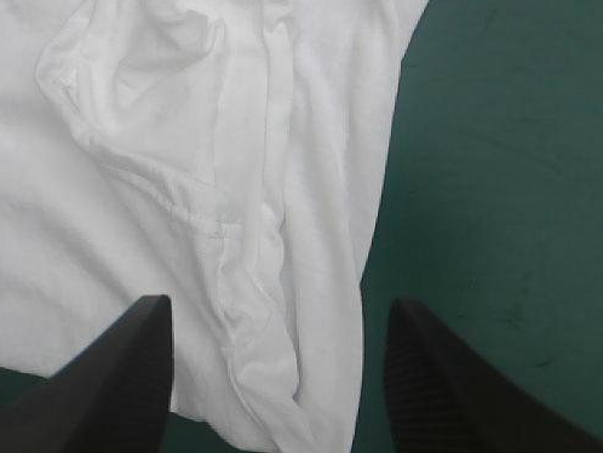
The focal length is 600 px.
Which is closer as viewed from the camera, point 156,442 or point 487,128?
point 156,442

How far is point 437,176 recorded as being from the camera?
26.0cm

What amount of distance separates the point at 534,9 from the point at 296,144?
0.114 meters

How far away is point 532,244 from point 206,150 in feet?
0.474

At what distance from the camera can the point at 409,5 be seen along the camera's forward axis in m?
0.252

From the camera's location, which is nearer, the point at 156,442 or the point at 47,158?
the point at 156,442

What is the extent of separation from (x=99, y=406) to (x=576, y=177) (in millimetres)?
227

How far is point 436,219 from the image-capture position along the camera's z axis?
0.262 meters

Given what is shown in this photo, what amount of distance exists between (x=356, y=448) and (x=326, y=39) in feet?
0.593

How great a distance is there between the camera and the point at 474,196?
259 mm

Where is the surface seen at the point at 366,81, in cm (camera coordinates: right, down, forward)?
(2.8, -6.2, 25.3)

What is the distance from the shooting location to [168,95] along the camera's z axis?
0.870ft

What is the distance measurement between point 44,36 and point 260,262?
14.9 cm

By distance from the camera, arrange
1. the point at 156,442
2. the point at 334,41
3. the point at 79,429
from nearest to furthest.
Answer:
the point at 79,429, the point at 156,442, the point at 334,41

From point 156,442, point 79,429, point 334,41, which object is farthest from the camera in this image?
point 334,41

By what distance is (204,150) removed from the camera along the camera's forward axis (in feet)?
0.866

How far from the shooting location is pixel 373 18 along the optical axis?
252mm

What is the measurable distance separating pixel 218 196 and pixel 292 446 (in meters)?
0.111

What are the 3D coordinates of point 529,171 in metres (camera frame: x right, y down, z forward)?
(0.095, -0.023, 0.255)

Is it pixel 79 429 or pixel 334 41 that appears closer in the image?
pixel 79 429

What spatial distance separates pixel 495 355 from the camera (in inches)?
10.40

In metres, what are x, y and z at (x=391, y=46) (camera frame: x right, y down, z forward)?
(0.038, -0.076, 0.252)

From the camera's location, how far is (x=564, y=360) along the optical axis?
260mm
